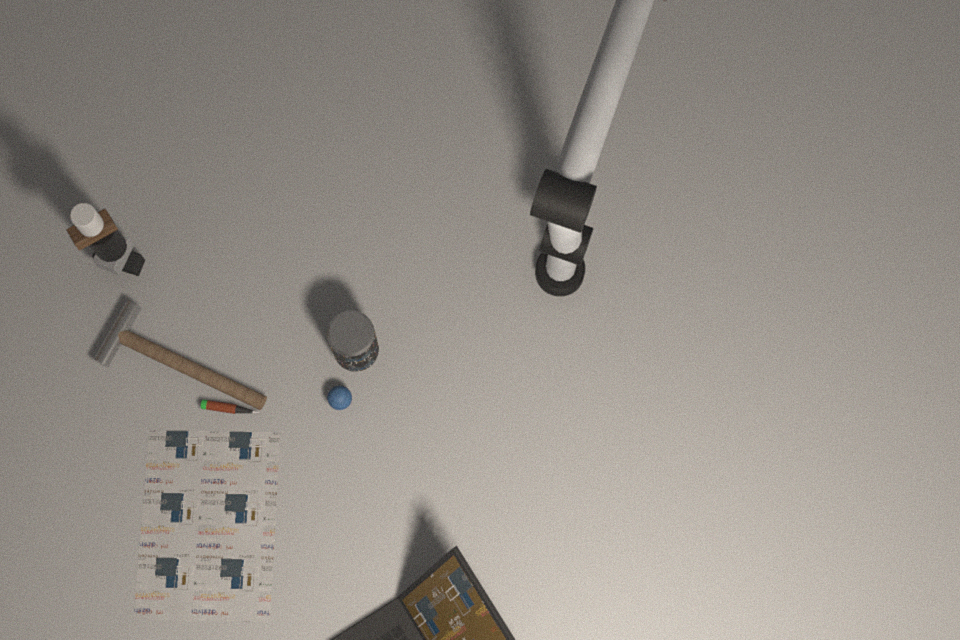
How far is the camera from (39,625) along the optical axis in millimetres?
2105

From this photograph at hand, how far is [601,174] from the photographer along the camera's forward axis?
90.90 inches

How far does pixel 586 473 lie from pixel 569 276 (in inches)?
12.48

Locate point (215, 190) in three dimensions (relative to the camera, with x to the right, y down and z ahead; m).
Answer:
(-0.444, -0.218, 2.298)

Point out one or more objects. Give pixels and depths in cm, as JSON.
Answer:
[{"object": "hammer", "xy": [169, 358], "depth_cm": 219.3}, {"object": "marker", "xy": [224, 407], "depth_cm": 218.2}]

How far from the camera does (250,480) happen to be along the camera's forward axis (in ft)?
7.107

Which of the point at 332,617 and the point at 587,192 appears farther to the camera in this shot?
the point at 332,617

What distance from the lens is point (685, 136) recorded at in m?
2.328

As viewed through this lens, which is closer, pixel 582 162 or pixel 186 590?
pixel 582 162

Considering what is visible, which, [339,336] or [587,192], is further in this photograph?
[339,336]

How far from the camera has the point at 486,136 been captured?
2327 millimetres

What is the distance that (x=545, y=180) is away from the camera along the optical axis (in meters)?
1.679

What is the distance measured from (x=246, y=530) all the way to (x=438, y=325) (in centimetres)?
44.8

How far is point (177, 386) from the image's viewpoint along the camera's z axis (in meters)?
2.207

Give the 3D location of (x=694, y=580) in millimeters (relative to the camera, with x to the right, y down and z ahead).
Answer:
(334, 405, 2127)

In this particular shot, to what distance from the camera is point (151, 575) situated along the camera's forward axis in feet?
6.974

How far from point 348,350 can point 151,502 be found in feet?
1.308

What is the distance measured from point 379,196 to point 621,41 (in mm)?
657
